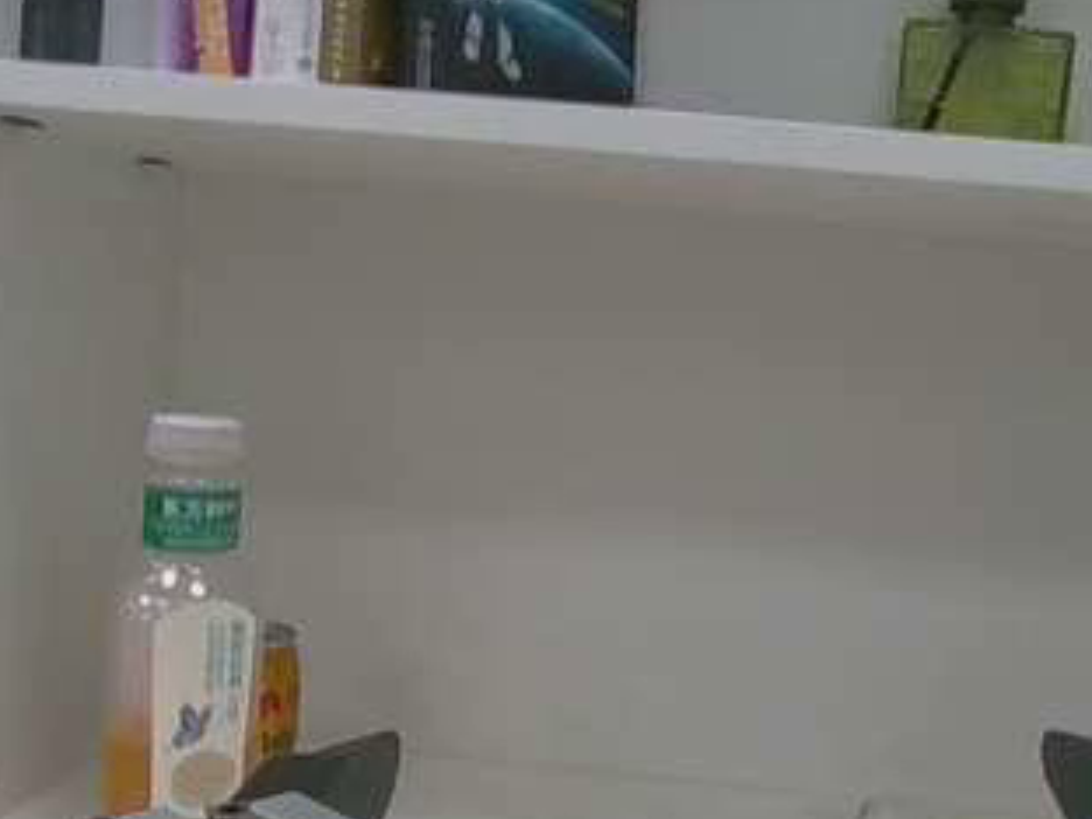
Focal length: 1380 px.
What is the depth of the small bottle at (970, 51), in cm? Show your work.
Real size ≈ 8.7 cm
Opposite edges: (901, 45), (1072, 61)
Size in pixels = √((1072 - 901)² + (61 - 45)²) = 172 px
Depth = focal length × real size / size in pixels = 1380 × 8.7 / 172 = 69.8 cm
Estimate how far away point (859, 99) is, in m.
0.718
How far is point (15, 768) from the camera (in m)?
0.653
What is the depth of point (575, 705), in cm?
79.1
